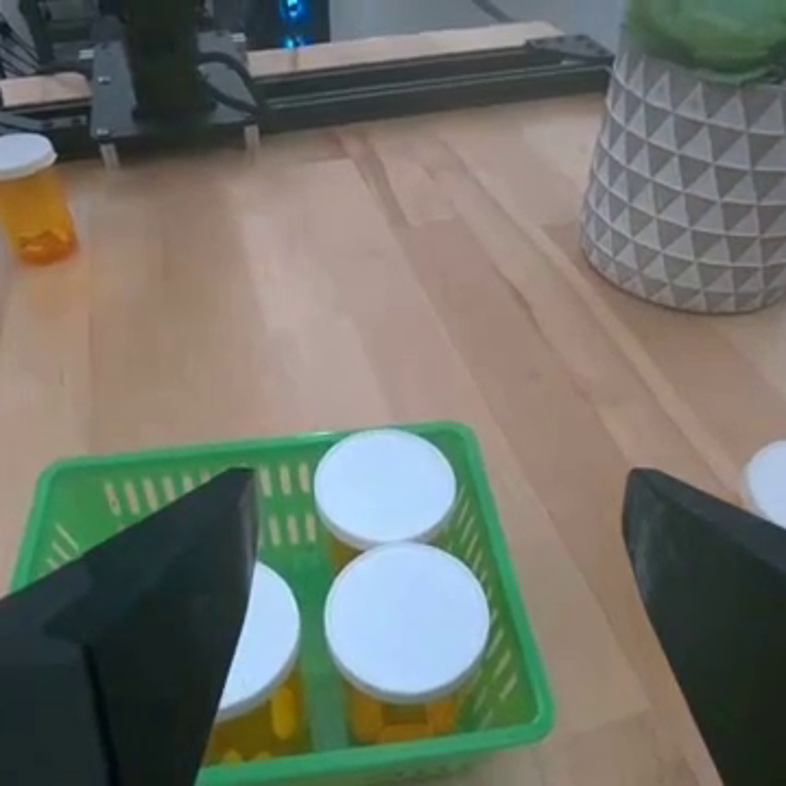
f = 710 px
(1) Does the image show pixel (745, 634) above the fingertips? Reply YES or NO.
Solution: NO.
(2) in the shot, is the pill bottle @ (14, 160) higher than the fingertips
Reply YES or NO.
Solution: YES.
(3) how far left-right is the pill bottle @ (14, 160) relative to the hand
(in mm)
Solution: Should be 216 millimeters left.
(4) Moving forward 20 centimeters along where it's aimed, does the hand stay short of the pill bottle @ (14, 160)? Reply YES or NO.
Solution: YES
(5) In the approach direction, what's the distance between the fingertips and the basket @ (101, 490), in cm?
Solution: Close to 12.6 centimeters.
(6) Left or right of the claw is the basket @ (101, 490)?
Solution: That's left.
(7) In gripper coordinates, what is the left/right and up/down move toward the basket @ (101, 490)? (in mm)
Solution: Move 109 millimeters left and 64 millimeters down.
